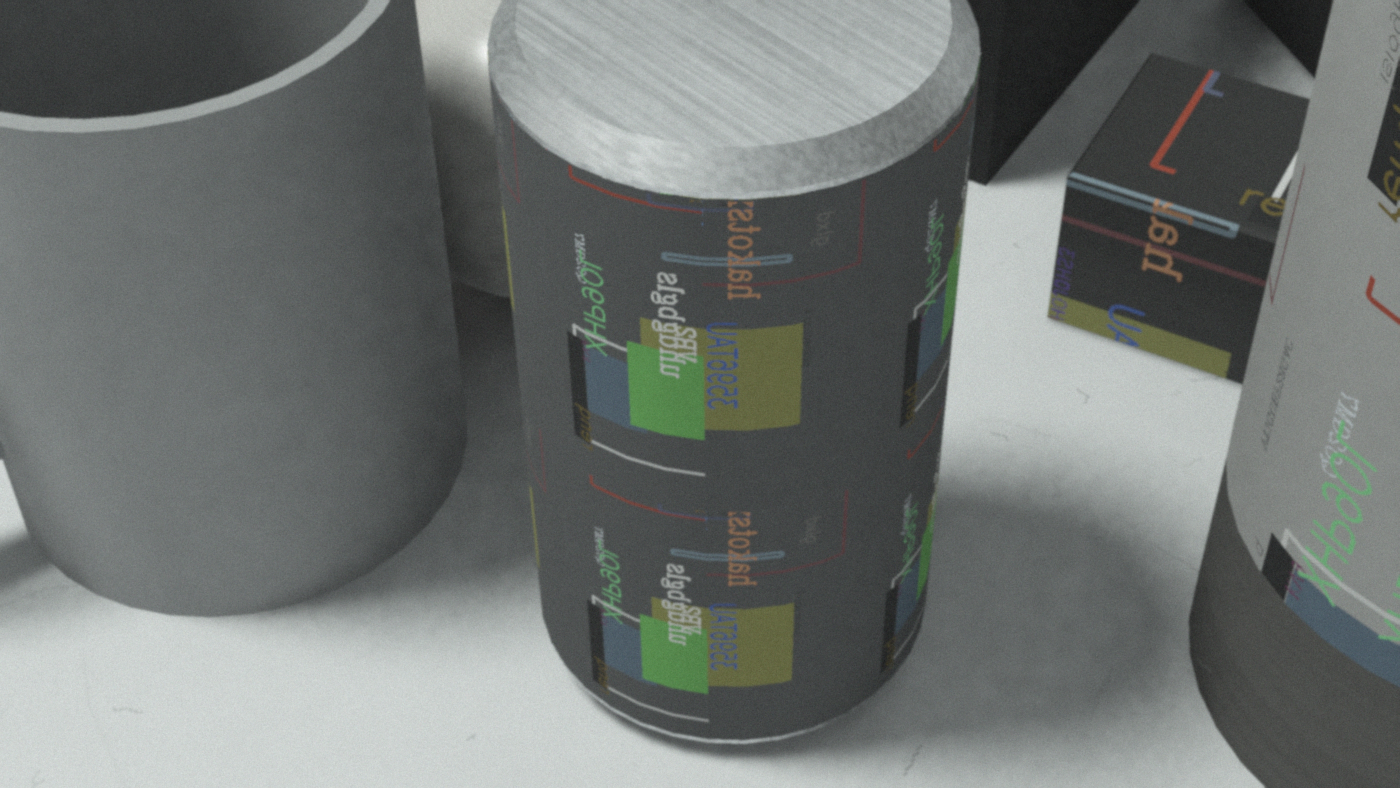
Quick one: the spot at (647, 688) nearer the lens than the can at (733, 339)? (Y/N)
N.
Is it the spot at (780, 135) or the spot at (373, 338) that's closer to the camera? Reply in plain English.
Looking at the spot at (780, 135) and the spot at (373, 338), the camera sits closer to the spot at (780, 135).
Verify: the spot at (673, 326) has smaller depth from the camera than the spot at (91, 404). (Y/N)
Y.
